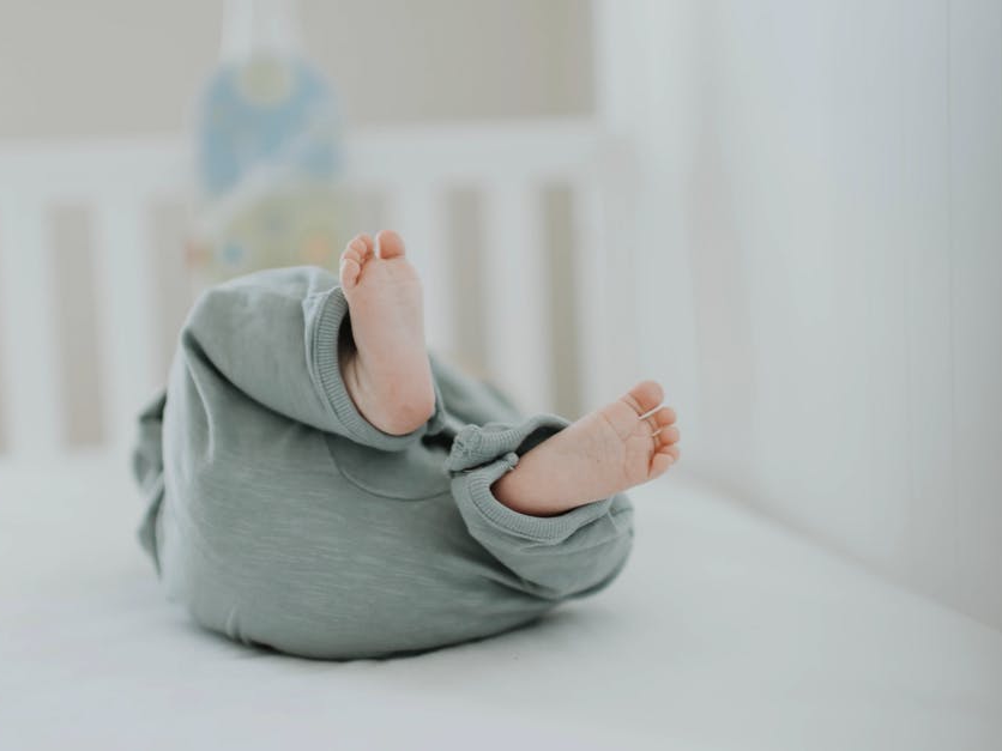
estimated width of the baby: 22.3 cm
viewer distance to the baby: 99.5 cm
